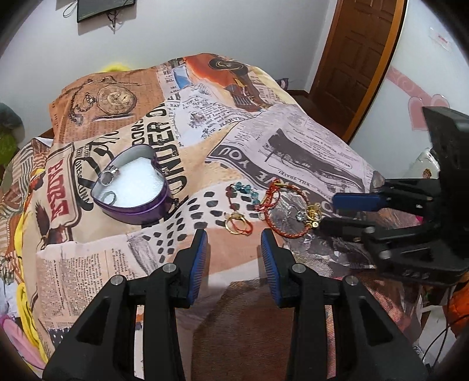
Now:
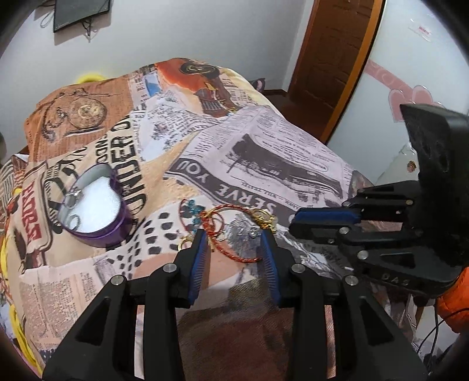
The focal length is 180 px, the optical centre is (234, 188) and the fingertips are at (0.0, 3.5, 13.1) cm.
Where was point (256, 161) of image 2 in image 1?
[289, 154]
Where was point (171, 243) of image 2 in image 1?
[216, 219]
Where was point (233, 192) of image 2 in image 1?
[272, 179]
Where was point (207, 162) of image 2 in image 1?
[247, 150]
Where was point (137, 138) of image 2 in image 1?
[173, 125]
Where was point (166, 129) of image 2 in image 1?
[203, 119]
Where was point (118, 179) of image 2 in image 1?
[157, 160]
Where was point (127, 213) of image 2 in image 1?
[168, 192]
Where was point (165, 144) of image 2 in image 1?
[203, 132]
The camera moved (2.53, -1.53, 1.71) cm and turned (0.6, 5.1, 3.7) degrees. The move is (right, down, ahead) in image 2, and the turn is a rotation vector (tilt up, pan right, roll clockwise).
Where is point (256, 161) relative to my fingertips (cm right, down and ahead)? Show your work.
Same point in image 1: (289, 154)
Lens distortion: too large to triangulate
Depth by eye ≈ 24.6 cm
Right of the camera = (x − centre x) × depth / focal length = (256 − 234) × 24.6 / 180 = 3.0 cm
Down from the camera = (y − centre y) × depth / focal length = (161 − 188) × 24.6 / 180 = -3.7 cm
Offset = (right, down, depth) − fingertips = (3.0, -3.7, 24.6) − (0.0, 3.5, 13.1) = (3.0, -7.2, 11.5) cm
Between the fingers? no
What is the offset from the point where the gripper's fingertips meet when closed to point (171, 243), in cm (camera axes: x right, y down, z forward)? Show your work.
Same point in image 1: (216, 219)
Lens distortion: too large to triangulate
Depth by eye ≈ 14.2 cm
Right of the camera ≈ -5.4 cm
Down from the camera ≈ 4.6 cm
Offset = (right, down, depth) − fingertips = (-5.4, 4.6, 14.2) − (0.0, 3.5, 13.1) = (-5.4, 1.1, 1.1) cm
Between the fingers? no
